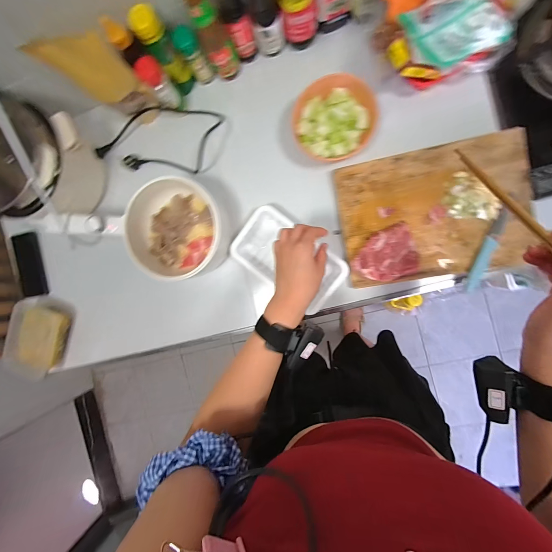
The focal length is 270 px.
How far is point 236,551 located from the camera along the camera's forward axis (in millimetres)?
171

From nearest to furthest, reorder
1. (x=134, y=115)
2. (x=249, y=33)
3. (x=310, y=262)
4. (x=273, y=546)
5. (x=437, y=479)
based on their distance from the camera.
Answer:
(x=273, y=546) → (x=437, y=479) → (x=310, y=262) → (x=249, y=33) → (x=134, y=115)

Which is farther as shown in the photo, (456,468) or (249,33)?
(249,33)

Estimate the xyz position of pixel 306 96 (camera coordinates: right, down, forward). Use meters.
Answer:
(0.056, -0.328, 0.495)

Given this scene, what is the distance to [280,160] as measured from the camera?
60.0cm

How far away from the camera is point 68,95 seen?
0.54m

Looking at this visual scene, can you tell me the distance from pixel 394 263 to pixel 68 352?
78.7cm

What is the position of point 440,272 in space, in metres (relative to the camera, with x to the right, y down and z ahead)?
(0.313, -0.007, 0.514)

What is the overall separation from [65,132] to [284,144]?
42.7 centimetres

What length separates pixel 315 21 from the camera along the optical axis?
50.3 centimetres

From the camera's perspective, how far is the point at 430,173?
1.676 ft

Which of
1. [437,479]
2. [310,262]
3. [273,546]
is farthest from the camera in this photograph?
[310,262]

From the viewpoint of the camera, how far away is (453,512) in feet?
0.65

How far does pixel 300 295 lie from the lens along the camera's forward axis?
36.4 cm

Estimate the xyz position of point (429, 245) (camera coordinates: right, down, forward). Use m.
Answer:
(0.294, -0.058, 0.517)

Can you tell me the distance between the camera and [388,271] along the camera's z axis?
48.6 centimetres

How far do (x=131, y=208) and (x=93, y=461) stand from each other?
1.68 meters

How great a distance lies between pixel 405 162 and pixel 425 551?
0.54 meters

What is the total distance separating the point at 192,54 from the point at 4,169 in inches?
16.28

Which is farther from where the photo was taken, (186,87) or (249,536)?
(186,87)

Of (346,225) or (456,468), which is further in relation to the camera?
(346,225)

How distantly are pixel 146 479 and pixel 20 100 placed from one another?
64.1 centimetres

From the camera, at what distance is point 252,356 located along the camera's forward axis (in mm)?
352
